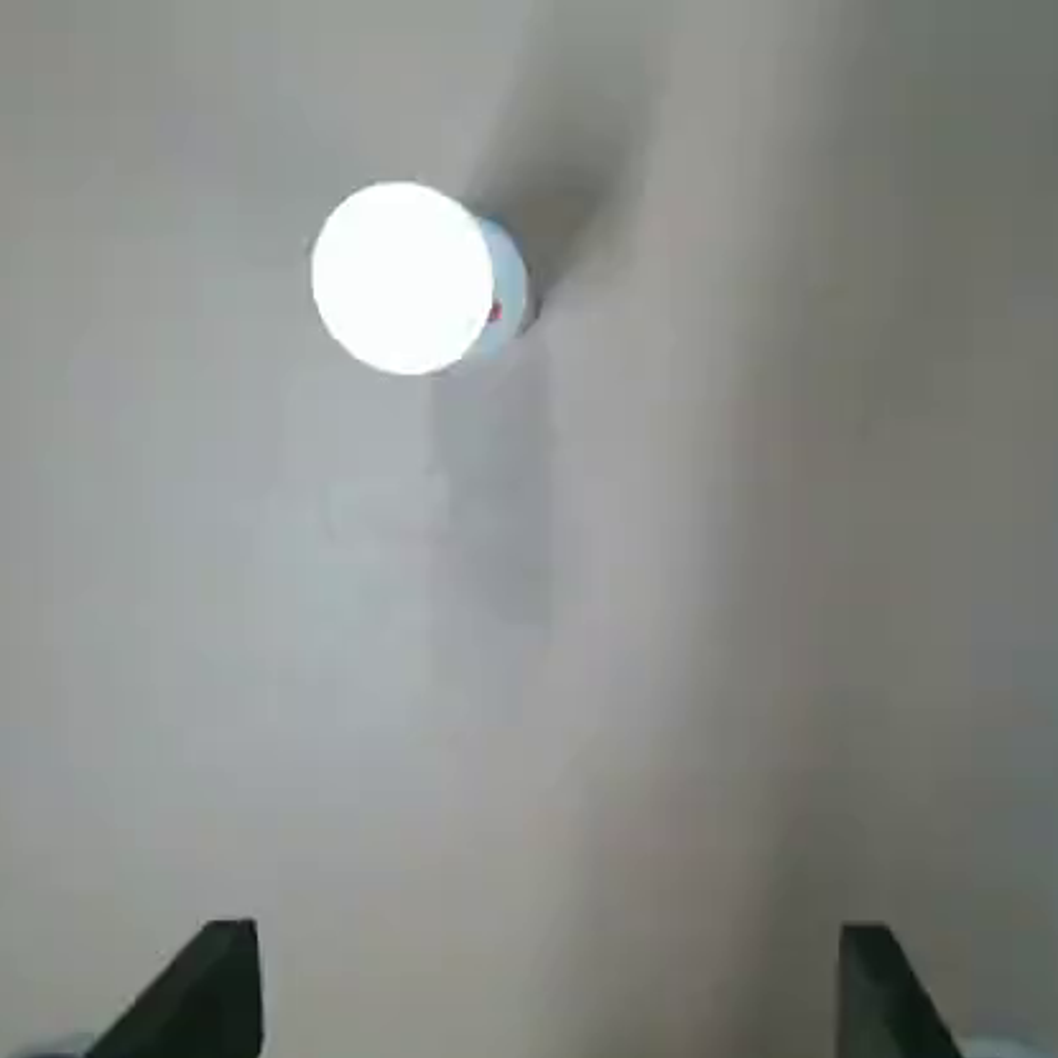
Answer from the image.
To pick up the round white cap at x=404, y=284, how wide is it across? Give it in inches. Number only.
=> 2.3
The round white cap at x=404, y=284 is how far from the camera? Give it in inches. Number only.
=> 12.5
